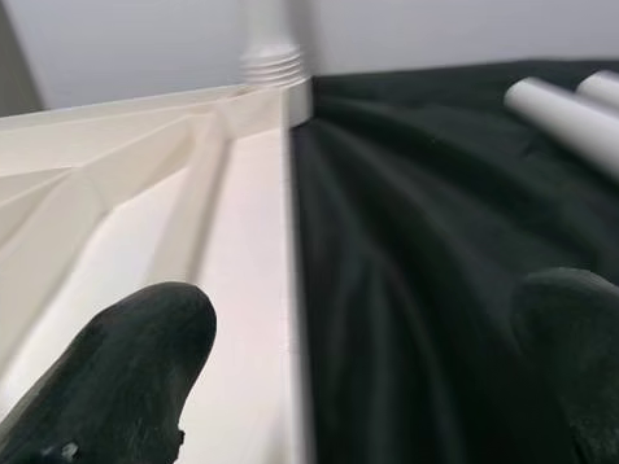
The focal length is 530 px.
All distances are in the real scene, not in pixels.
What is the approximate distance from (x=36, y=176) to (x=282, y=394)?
240 mm

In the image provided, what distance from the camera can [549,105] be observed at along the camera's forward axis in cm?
35.2

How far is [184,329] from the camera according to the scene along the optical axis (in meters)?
0.09

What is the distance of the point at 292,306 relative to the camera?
0.675ft

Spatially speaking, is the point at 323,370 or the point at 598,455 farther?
the point at 323,370

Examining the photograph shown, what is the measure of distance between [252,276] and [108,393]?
0.533ft

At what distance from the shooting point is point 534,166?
29.9 cm

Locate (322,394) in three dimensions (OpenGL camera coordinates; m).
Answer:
(0.004, -0.053, -0.170)

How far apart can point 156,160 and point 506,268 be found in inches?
9.25

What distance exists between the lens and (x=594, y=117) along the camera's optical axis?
0.31 meters

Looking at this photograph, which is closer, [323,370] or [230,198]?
[323,370]

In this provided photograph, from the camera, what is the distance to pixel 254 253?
24.3 centimetres

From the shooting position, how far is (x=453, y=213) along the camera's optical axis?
10.16 inches

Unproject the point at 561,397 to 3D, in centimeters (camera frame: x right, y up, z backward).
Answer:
(4.1, -2.7, -8.3)

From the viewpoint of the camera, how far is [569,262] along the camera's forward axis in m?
0.21

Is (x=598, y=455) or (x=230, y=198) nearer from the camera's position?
(x=598, y=455)

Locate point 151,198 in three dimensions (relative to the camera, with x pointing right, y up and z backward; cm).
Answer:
(-10.0, 2.1, -33.1)

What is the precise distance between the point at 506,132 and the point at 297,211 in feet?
0.54

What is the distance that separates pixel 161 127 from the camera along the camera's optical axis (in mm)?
355

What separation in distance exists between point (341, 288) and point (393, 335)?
1.49 inches

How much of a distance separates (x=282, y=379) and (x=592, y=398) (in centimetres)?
10.9

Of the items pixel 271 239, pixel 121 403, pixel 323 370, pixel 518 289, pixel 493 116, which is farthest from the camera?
pixel 493 116

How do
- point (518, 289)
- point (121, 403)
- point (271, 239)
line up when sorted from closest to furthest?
point (121, 403)
point (518, 289)
point (271, 239)
